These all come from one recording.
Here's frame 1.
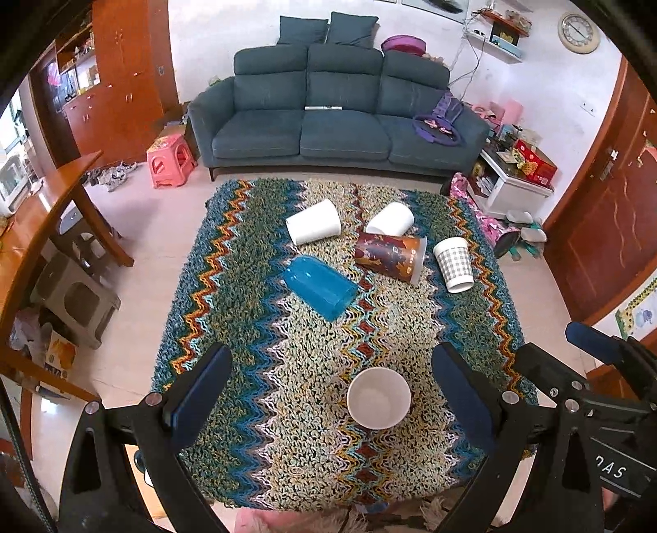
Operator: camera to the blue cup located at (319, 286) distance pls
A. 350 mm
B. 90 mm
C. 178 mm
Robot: A
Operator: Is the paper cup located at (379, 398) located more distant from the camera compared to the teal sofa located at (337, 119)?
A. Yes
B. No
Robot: B
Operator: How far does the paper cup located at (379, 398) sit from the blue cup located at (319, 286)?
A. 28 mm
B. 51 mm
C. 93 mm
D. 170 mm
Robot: D
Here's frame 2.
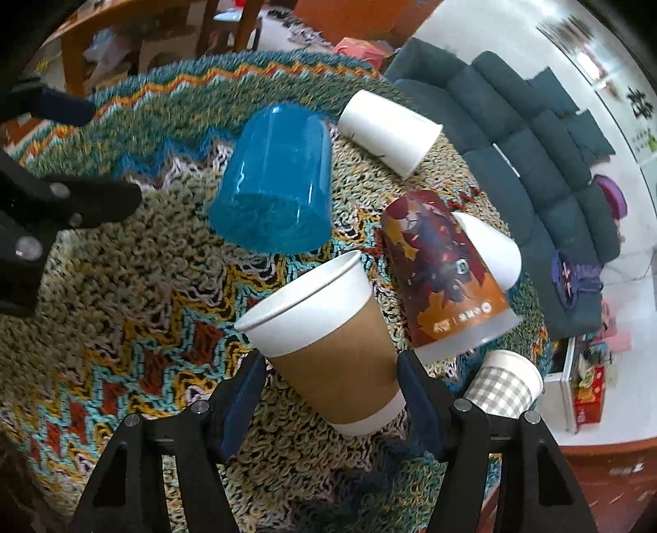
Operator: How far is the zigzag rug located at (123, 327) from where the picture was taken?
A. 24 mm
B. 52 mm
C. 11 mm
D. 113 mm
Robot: D
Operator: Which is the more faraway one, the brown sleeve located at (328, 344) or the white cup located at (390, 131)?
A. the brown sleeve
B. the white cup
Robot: B
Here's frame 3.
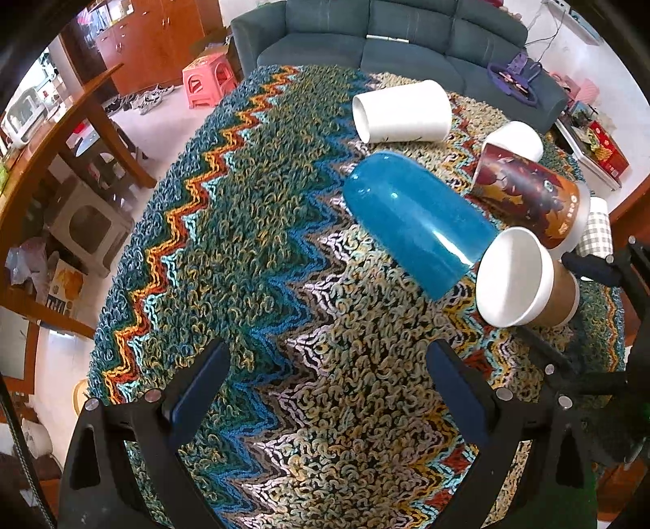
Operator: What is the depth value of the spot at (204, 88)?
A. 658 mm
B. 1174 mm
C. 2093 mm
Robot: B
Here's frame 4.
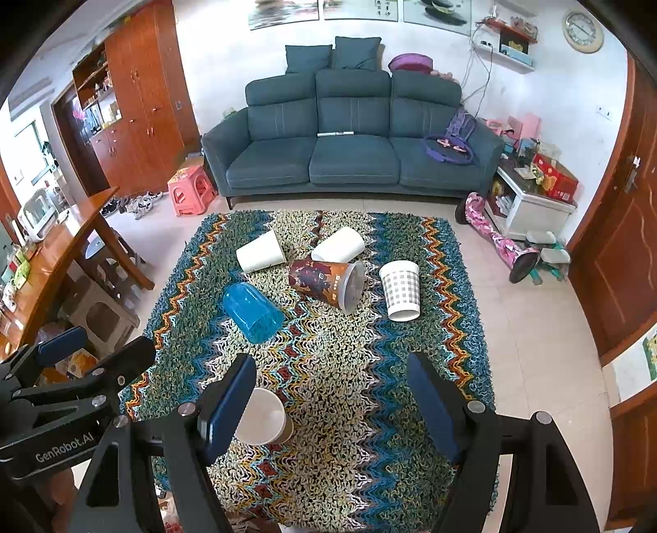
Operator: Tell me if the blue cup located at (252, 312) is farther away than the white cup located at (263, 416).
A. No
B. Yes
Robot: B
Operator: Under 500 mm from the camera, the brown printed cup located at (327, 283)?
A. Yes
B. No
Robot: A
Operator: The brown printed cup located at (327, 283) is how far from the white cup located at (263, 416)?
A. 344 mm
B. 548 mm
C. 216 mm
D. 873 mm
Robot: C
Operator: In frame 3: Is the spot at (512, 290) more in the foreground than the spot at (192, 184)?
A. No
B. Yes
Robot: B
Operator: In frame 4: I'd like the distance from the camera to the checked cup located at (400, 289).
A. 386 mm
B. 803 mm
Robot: A
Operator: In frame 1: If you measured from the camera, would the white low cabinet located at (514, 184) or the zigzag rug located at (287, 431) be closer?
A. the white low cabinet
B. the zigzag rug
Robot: B
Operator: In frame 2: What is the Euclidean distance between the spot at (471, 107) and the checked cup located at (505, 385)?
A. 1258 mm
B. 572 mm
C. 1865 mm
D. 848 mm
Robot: C
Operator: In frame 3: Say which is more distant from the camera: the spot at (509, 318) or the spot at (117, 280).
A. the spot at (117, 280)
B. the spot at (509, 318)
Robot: A
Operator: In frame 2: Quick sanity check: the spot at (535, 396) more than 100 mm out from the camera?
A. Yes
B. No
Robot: A
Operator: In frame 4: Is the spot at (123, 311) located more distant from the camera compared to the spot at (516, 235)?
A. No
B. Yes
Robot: A
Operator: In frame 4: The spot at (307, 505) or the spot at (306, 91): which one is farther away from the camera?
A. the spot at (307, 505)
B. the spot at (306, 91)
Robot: B
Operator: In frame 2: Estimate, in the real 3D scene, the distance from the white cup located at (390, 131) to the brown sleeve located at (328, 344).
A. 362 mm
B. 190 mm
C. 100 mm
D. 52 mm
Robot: B
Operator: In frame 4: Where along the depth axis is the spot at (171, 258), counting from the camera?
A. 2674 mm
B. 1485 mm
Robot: B
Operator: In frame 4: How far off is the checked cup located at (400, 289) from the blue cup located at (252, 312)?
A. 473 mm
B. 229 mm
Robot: B
